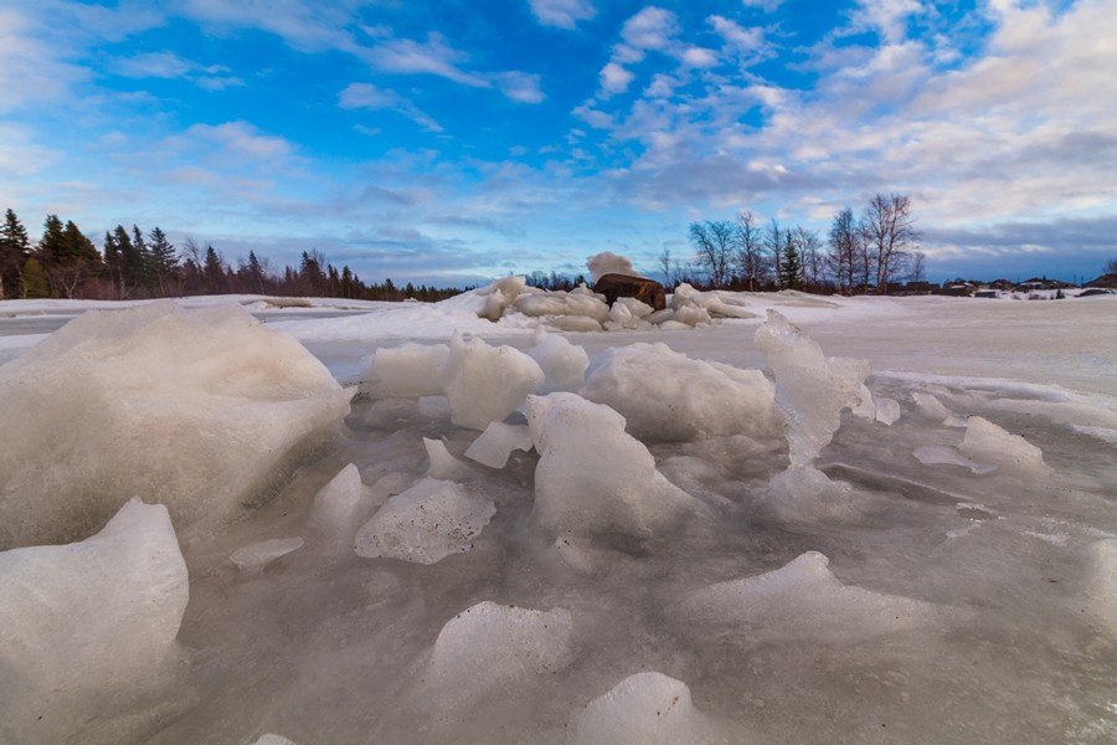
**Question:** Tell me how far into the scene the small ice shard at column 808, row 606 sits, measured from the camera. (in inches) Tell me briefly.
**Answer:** 41.1 inches.

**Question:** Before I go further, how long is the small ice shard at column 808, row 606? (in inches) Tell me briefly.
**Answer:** Roughly 17.1 inches.

